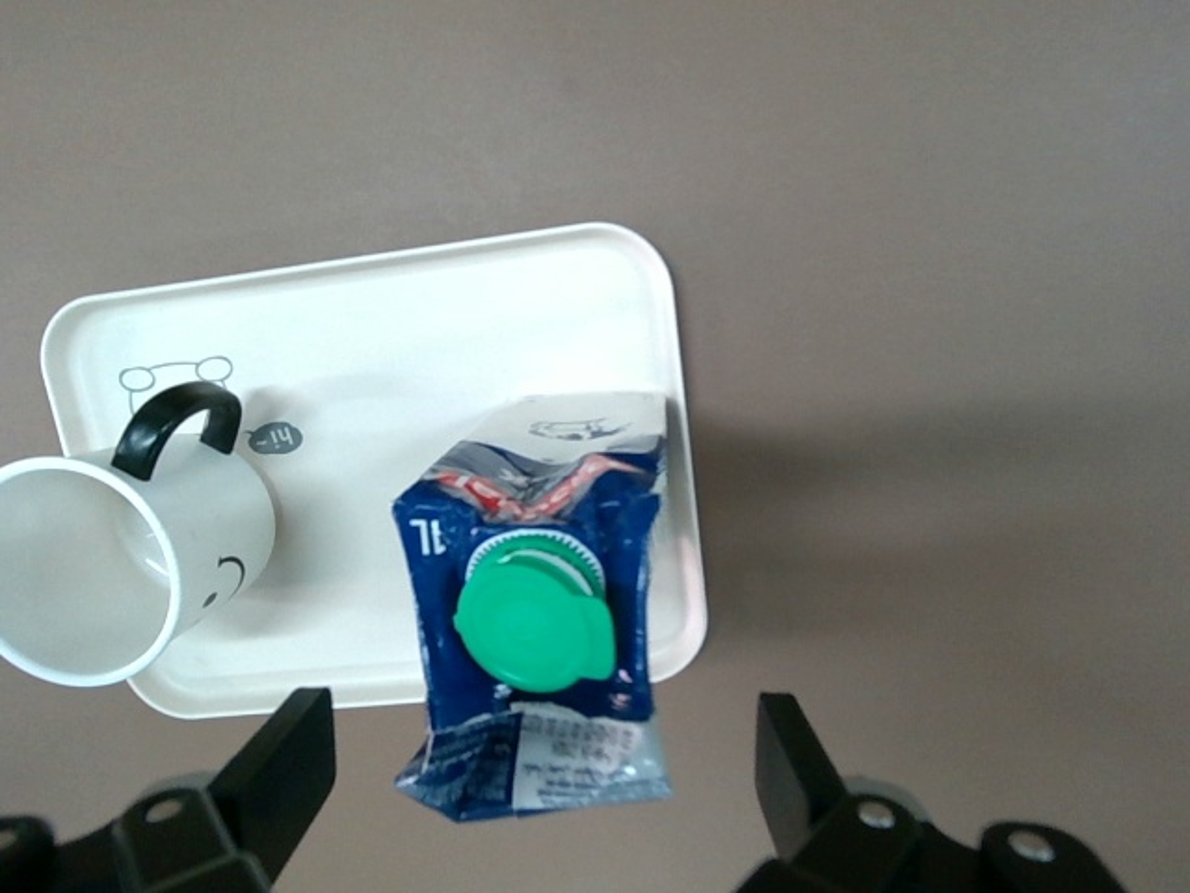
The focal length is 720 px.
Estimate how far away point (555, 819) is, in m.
0.378
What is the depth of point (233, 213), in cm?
33.5
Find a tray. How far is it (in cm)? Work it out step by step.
Pixel: (361, 363)
Edge pixels: (350, 260), (399, 701)
Size in the image = sqrt((399 - 350)^2 + (701 - 260)^2) = 444 px
Actual size ≈ 22.0 cm
Distance = focal length * actual size / size in the image = 720 * 22.0 / 444 = 35.7 cm
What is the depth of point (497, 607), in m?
0.158
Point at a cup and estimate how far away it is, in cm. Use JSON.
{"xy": [131, 540], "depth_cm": 33.6}
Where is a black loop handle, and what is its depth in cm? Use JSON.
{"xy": [138, 451], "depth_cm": 27.0}
